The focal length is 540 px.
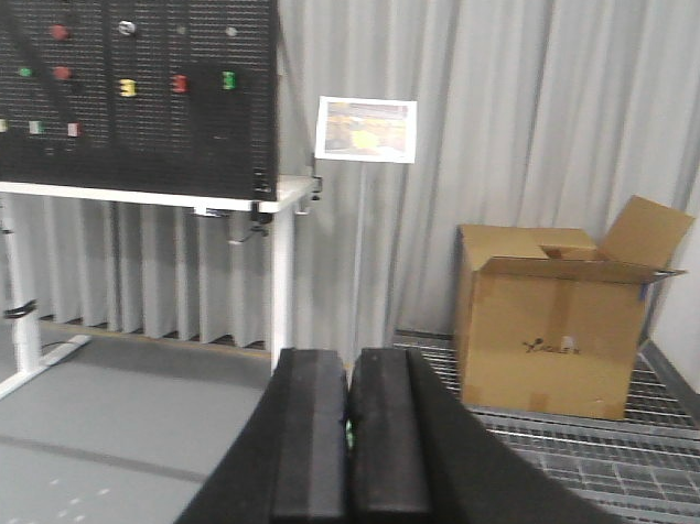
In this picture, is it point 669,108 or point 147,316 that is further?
point 147,316

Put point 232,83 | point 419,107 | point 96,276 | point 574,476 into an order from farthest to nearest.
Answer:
point 96,276 > point 419,107 > point 574,476 > point 232,83

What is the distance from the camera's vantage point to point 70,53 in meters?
1.515

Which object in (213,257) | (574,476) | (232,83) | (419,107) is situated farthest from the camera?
(213,257)

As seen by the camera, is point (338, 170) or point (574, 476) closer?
point (574, 476)

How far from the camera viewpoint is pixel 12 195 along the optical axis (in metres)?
1.938

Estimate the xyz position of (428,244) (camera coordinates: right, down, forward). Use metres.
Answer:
(0.322, -0.070, 2.238)

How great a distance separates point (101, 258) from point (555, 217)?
193.6 cm

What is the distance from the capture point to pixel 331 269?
7.389 feet

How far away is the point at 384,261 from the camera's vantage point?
217.5 centimetres

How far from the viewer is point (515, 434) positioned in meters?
1.674

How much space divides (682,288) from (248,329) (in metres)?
1.749

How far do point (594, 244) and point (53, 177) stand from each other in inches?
71.42

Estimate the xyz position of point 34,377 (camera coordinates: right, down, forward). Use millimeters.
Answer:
(-1227, 448, 2157)

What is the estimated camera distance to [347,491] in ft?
0.258

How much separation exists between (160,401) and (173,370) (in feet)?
0.718

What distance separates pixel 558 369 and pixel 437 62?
3.787 feet

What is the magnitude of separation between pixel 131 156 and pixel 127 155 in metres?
0.013

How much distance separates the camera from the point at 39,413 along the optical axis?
6.343ft

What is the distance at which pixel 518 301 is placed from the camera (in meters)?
1.610

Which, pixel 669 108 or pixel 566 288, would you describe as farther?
pixel 669 108

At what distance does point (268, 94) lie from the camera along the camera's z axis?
57.30 inches

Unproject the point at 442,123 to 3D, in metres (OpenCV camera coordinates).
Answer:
(0.357, -0.534, 2.091)
